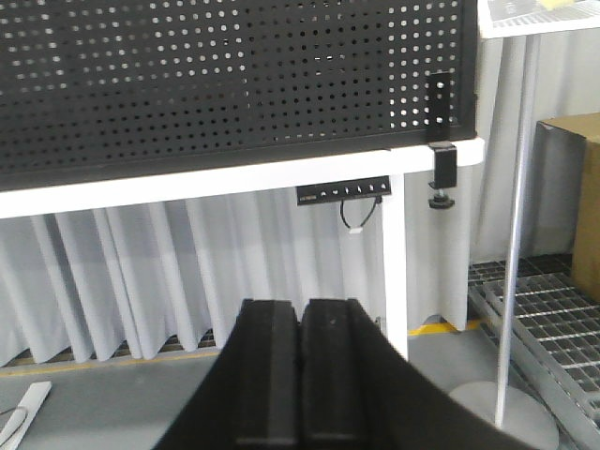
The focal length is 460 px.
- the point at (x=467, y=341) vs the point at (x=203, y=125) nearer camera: The point at (x=203, y=125)
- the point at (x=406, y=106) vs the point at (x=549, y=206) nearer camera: The point at (x=406, y=106)
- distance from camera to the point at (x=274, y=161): 25 inches
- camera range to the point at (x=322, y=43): 23 inches
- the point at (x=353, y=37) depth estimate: 23 inches
